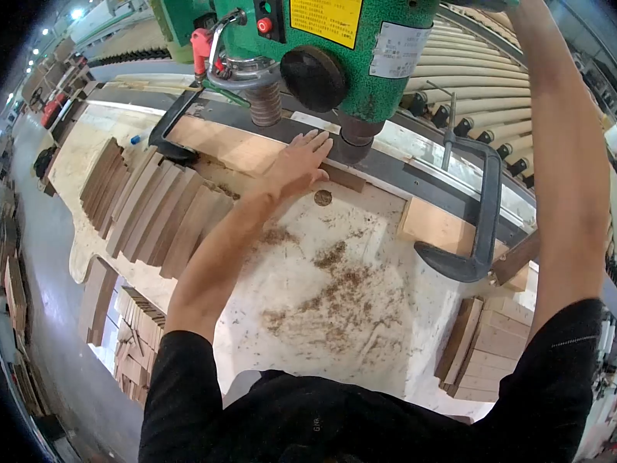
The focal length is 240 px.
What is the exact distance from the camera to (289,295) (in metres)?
0.422

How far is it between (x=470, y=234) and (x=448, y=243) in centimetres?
6.3

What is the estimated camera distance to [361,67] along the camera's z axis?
0.177 meters

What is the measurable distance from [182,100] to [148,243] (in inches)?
16.13

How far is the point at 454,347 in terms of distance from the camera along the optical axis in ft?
1.159

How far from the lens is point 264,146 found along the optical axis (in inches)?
18.18

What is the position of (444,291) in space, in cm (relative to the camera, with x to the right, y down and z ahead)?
(27.3, 12.2, 41.1)

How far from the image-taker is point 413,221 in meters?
0.408

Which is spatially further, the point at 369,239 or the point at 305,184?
the point at 369,239

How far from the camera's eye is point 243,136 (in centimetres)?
47.2

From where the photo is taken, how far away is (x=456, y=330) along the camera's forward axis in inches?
14.88

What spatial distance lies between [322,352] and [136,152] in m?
0.688

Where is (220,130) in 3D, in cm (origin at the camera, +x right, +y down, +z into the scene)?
(-20.7, -22.9, 48.5)

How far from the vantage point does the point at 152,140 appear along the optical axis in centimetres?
46.6

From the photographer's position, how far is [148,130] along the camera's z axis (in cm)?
52.8

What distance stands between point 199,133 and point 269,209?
0.310 m

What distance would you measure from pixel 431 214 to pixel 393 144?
20.8 cm

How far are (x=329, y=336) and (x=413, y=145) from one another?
47.6 cm

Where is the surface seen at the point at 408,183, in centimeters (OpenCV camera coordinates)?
(19.7, -9.8, 43.6)
